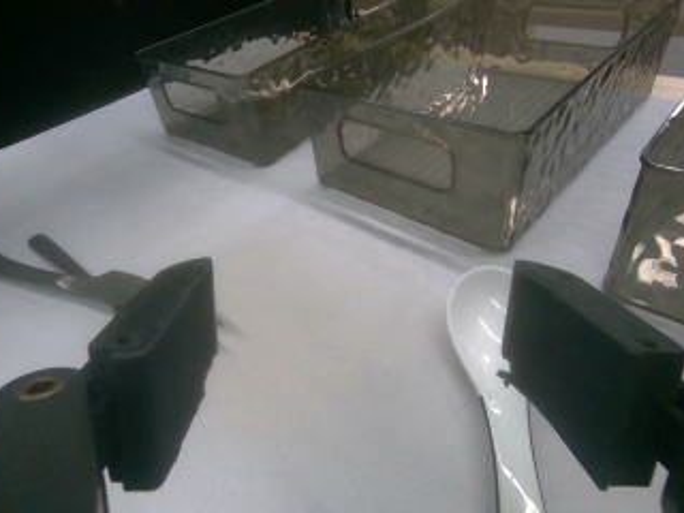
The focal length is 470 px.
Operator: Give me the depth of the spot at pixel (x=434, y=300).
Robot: 25.3 centimetres
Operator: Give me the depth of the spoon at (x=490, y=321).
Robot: 22.9 centimetres
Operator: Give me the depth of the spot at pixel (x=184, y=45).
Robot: 43.5 centimetres
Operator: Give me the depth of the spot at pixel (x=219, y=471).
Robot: 19.2 centimetres
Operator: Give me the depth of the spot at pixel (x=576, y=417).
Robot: 8.1 centimetres
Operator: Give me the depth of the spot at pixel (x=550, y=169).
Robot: 27.0 centimetres
